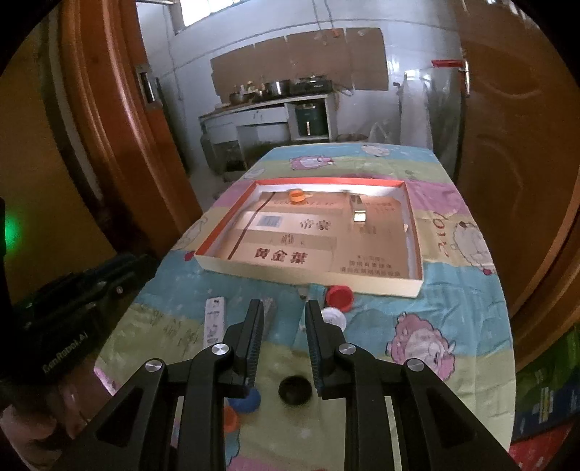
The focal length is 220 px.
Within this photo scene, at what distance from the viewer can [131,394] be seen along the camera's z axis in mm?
48

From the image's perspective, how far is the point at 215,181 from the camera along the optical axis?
2304 mm

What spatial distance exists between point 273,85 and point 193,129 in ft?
4.663

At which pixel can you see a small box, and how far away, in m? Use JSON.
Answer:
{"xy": [359, 210], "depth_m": 0.323}

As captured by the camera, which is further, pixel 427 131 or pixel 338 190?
pixel 427 131

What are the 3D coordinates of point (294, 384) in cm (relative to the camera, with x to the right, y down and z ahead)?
(0.8, 12.0, 17.2)

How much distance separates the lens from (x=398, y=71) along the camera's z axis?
134.2 cm

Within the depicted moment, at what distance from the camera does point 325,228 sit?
13.18 inches

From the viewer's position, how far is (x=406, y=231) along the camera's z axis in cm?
29.9

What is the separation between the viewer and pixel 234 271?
0.297 m

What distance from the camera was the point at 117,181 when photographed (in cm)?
27.7

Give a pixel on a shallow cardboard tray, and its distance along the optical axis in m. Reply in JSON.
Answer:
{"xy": [413, 232], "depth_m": 0.271}

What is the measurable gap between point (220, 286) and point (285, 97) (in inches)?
67.22

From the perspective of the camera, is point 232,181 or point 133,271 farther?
point 232,181

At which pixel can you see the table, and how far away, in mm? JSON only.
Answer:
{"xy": [453, 325], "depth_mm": 184}

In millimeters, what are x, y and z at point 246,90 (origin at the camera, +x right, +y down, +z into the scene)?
(-404, -1639, 1876)

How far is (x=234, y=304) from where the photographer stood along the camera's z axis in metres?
0.270

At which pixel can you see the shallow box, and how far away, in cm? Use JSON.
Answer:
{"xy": [381, 284], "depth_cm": 22.3}

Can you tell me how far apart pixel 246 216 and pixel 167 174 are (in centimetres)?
17.4

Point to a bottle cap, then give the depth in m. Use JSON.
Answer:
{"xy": [296, 195], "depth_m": 0.415}

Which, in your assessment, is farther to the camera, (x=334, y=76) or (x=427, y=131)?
(x=334, y=76)

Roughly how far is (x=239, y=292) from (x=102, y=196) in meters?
0.313

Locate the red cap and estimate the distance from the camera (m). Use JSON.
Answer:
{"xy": [339, 295], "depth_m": 0.238}
